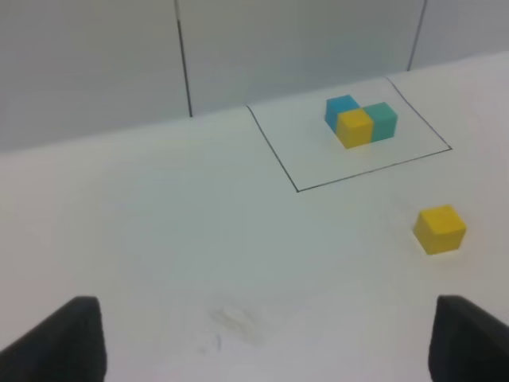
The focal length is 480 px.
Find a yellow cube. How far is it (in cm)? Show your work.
Pixel: (440, 230)
Edges: (434, 206), (445, 251)
Size in the image = sqrt((445 - 434)**2 + (251 - 206)**2) = 46 px
Physical size ~ 5.0 cm
Distance = focal length * physical size / size in the image = 480 * 5.0 / 46 = 52.2 cm
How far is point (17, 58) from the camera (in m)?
0.66
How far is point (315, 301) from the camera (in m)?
0.50
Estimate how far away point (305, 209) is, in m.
0.59
